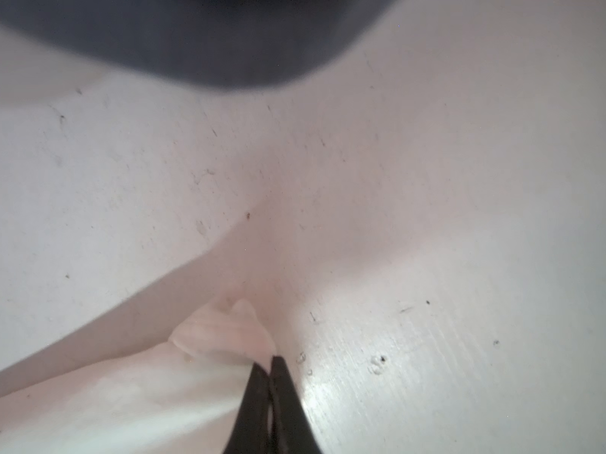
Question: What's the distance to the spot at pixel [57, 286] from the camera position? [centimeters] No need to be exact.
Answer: Roughly 12 centimeters.

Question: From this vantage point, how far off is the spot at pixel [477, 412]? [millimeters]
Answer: 142 millimeters from the camera.

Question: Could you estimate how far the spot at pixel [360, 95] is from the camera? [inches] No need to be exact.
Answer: 5 inches from the camera.

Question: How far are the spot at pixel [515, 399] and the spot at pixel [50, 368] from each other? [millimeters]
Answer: I'd say 245 millimeters.

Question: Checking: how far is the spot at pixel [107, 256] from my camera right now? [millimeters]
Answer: It's roughly 124 millimeters from the lens.

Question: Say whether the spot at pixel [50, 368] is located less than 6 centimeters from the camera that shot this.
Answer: No.

